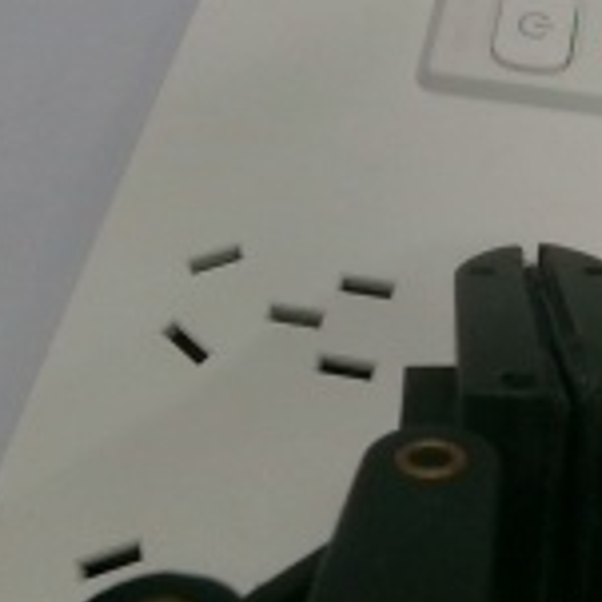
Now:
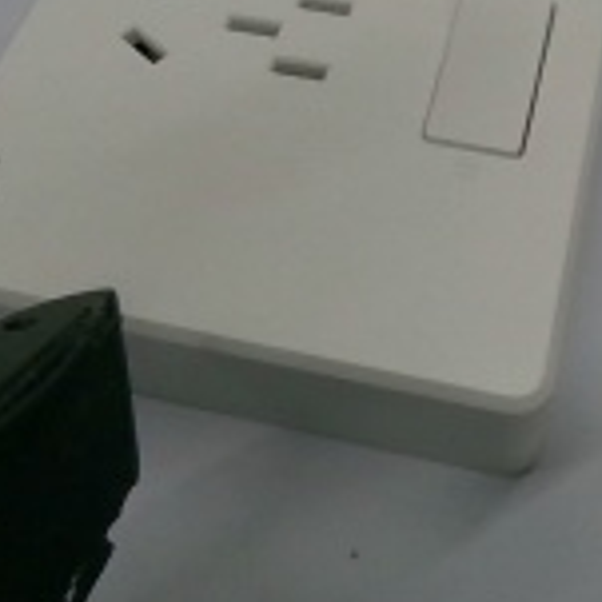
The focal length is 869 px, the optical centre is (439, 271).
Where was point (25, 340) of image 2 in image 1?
on the gripper
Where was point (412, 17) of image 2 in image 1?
out of view
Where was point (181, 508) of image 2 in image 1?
out of view
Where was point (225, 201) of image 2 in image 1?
out of view
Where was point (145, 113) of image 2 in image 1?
out of view
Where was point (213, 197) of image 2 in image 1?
out of view
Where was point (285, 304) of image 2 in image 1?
out of view
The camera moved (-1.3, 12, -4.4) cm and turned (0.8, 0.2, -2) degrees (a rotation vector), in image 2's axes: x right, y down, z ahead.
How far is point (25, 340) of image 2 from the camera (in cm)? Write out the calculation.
Same point in image 1: it moves with the camera, so can't triangulate
Depth ≈ 7.5 cm
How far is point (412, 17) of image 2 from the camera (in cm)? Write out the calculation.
Same point in image 1: out of view, so can't triangulate
Depth ≈ 12.9 cm
